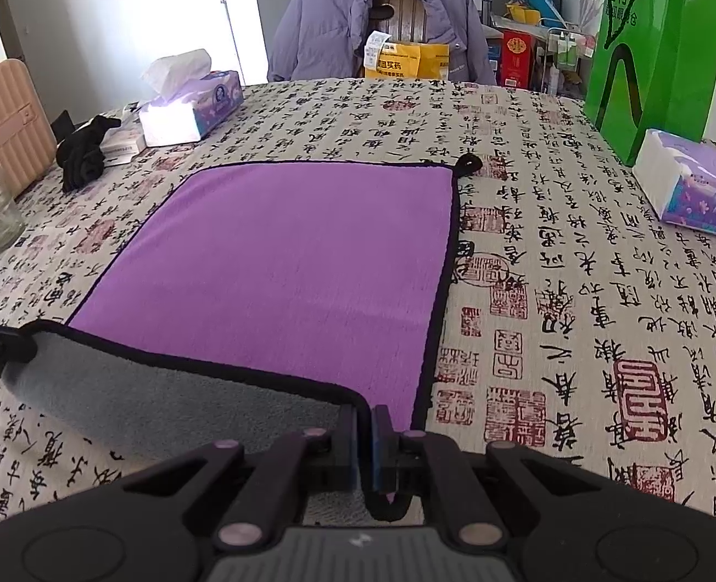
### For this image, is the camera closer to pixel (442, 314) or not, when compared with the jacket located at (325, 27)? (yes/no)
Yes

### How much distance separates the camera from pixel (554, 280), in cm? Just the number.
26.8

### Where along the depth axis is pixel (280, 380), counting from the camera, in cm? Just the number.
16.6

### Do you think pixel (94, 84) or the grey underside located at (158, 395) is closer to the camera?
grey underside located at (158, 395)

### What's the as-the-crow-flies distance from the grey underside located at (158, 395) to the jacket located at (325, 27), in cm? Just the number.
101.0

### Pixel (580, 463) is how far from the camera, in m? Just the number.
0.178

